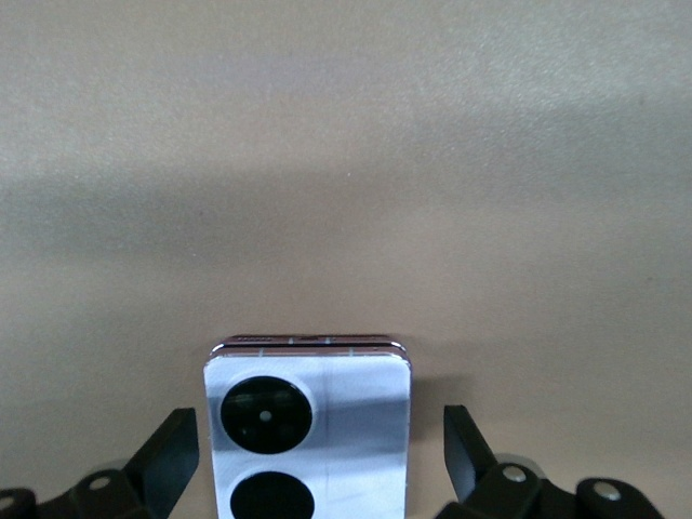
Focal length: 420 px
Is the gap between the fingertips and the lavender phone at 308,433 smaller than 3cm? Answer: Yes.
